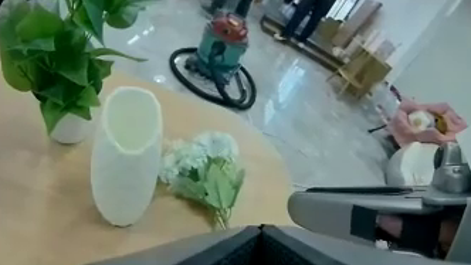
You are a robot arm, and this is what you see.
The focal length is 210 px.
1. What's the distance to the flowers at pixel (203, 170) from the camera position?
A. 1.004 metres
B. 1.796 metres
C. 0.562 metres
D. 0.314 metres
D. 0.314 metres
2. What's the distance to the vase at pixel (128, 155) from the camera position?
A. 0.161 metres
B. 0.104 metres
A. 0.161 metres
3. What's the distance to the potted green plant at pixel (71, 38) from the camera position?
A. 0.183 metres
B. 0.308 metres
A. 0.183 metres
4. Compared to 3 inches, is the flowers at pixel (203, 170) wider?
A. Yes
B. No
A. Yes
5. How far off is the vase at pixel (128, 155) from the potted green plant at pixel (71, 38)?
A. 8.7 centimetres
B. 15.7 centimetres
B. 15.7 centimetres
